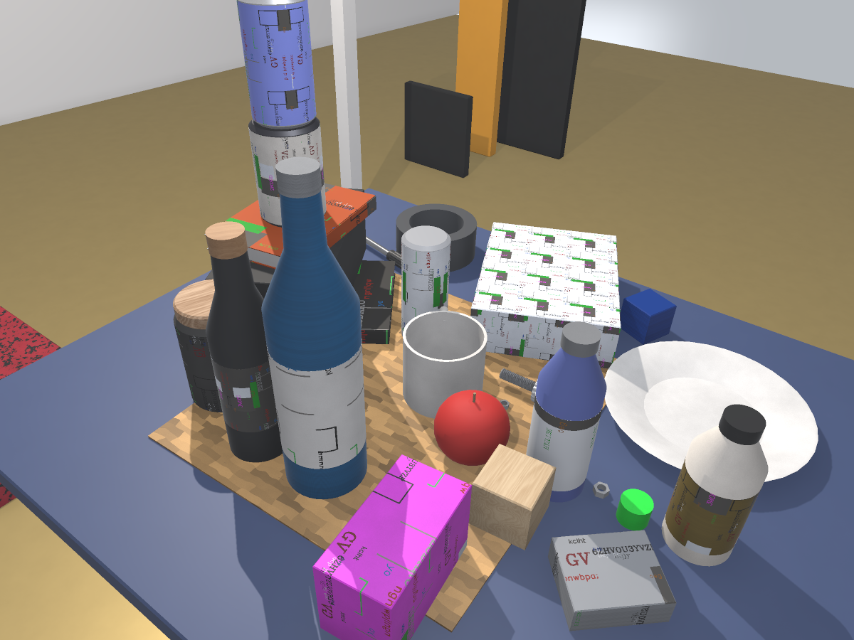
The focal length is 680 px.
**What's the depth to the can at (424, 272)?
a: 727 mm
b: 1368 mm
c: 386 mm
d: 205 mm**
a

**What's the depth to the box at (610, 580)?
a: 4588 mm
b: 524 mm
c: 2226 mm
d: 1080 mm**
b

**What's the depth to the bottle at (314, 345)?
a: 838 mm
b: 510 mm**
b

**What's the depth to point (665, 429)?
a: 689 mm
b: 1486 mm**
a

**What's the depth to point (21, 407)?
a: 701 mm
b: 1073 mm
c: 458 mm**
a

